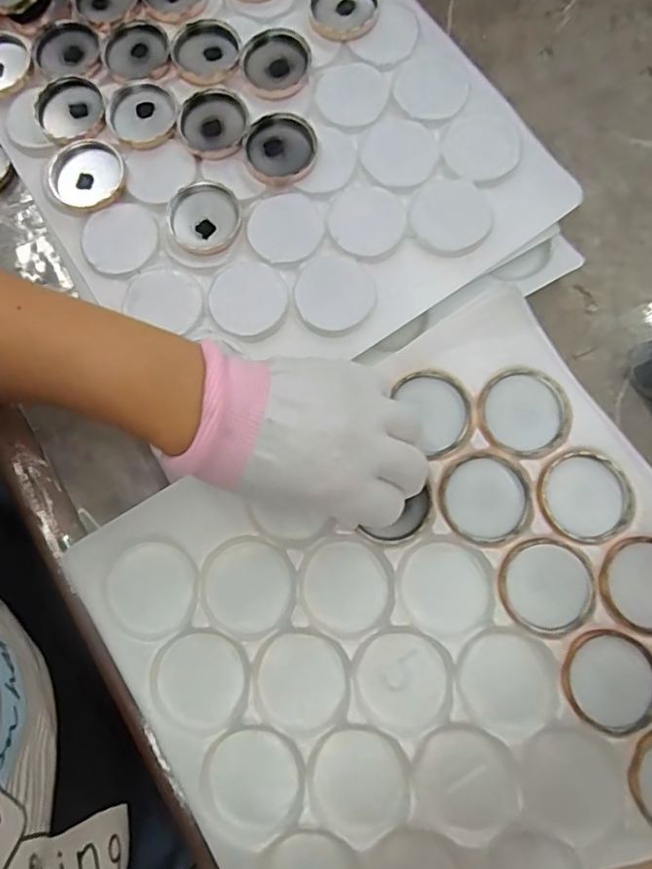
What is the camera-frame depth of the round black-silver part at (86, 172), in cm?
39.6
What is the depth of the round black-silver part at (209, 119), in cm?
40.0
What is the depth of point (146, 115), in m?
0.402
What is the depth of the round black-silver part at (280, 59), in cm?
40.4
